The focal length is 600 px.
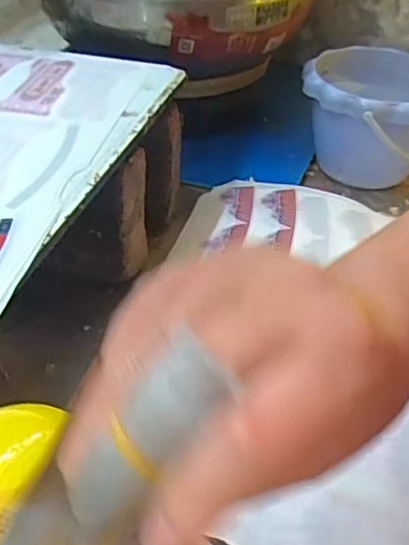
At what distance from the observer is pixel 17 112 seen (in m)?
0.473

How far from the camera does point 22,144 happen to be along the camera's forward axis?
43.5cm

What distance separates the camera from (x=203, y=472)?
15.6 centimetres

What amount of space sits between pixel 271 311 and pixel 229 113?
1.986 ft

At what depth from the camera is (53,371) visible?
0.449 m

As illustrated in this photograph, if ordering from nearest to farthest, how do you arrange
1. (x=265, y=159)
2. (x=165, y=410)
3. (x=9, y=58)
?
1. (x=165, y=410)
2. (x=9, y=58)
3. (x=265, y=159)

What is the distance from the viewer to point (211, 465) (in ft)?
0.510

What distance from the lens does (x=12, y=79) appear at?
519 millimetres

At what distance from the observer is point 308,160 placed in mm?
723

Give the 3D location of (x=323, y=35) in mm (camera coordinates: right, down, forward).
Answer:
(182, -363, 893)

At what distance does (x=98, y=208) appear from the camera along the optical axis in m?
0.459

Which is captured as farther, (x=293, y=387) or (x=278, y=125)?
(x=278, y=125)

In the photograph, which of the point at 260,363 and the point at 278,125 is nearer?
the point at 260,363

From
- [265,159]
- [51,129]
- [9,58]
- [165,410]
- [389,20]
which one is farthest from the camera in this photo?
[389,20]

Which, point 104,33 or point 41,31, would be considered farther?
point 41,31

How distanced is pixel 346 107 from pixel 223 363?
47.5 cm

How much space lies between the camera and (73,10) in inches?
22.91

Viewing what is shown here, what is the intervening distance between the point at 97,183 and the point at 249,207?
0.786 feet

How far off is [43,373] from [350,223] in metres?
0.330

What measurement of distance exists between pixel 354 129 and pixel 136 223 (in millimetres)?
254

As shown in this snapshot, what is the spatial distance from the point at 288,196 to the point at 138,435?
49.3 cm

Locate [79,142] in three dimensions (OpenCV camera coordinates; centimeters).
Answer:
(-9.3, -9.7, 44.3)

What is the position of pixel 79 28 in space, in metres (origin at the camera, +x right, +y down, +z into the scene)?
(-0.129, -0.250, 0.605)
